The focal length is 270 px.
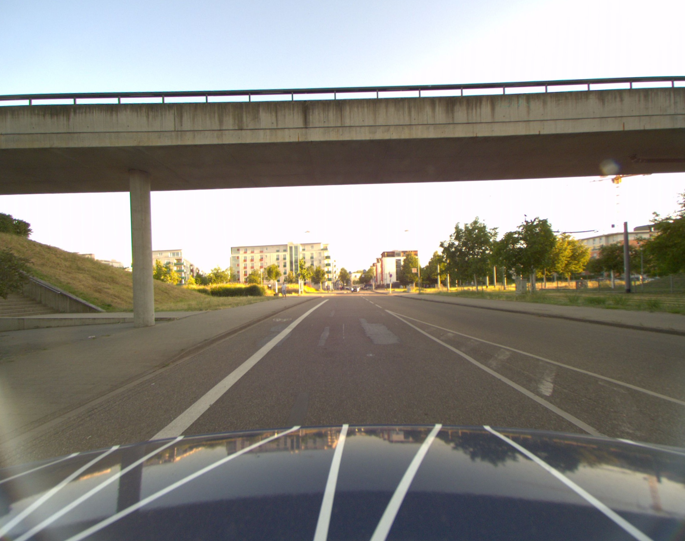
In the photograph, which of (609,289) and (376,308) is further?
(609,289)

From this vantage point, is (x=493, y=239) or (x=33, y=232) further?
(x=493, y=239)

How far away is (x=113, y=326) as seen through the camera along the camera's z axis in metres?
11.3

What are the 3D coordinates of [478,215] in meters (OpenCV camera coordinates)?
(13.07, -5.18, 26.55)

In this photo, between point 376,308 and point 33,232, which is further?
point 33,232

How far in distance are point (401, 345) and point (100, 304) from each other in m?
17.6

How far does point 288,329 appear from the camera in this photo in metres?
9.98

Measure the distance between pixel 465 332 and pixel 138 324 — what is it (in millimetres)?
11132

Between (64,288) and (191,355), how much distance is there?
1528cm

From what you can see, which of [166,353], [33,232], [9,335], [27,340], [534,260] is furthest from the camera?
[33,232]

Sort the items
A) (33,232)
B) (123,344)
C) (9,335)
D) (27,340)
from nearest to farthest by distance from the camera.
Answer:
(123,344) < (27,340) < (9,335) < (33,232)

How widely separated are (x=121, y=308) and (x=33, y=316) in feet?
11.6

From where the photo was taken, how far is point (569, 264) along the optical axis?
45.2 metres

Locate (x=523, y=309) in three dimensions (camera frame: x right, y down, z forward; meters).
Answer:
(9.79, 2.14, 14.62)

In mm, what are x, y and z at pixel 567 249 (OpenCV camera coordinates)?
(34872, -3148, 42360)

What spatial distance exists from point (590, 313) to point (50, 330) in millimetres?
22914

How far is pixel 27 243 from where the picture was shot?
1985 cm

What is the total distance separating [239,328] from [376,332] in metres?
4.80

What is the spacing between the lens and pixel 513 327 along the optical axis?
9818mm

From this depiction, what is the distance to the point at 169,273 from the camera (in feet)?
101

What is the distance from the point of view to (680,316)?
9.96 m

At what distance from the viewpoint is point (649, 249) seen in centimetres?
2287

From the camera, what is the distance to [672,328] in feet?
27.4
